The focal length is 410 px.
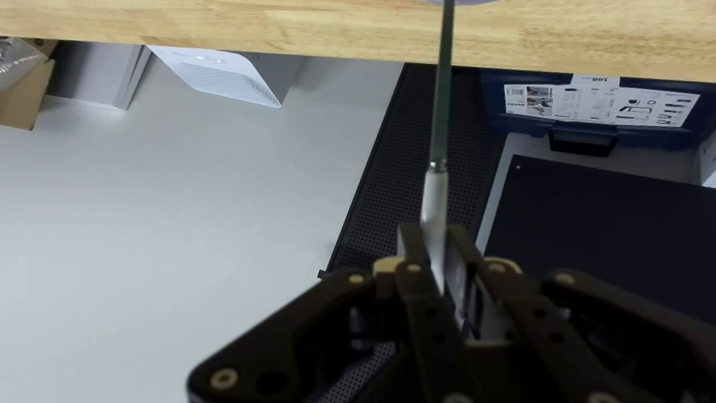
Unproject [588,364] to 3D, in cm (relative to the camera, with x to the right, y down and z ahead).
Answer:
(4.4, 3.1, 7.9)

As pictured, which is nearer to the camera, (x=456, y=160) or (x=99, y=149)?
(x=456, y=160)

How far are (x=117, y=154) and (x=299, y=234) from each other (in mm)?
813

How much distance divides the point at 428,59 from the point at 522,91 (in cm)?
43.3

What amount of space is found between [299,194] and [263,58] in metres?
0.37

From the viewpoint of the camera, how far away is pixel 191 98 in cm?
142.5

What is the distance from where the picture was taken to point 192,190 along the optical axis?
130.6 centimetres

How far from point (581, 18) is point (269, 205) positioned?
39.10 inches

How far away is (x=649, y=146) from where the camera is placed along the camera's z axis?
0.81 meters

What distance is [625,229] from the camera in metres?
0.77

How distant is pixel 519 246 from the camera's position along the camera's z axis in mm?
823

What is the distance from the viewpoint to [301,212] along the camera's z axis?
115.6cm

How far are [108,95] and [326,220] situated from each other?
105.6 centimetres

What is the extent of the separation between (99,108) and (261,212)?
0.89m

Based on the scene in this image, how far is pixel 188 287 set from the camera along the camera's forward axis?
1.21 metres

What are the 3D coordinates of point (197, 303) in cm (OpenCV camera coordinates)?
(-46.7, 28.9, 118.4)

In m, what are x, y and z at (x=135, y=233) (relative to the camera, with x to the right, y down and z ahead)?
(-0.728, 0.096, 1.332)

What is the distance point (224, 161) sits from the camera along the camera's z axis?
1297 millimetres

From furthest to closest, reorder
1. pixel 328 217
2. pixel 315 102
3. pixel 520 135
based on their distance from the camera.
pixel 315 102, pixel 328 217, pixel 520 135

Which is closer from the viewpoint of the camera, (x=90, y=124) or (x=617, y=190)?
(x=617, y=190)

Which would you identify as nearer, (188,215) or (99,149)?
(188,215)

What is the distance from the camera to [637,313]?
104 millimetres

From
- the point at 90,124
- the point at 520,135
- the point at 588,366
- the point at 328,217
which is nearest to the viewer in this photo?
the point at 588,366
